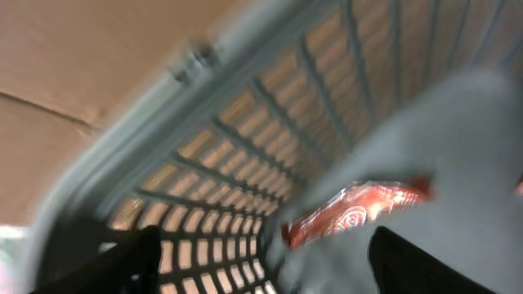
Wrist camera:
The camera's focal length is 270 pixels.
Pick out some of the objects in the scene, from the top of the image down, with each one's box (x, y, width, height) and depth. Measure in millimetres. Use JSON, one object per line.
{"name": "gray plastic basket", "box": [22, 0, 501, 293], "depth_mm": 192}
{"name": "red candy wrapper", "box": [282, 178, 147, 72], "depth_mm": 303}

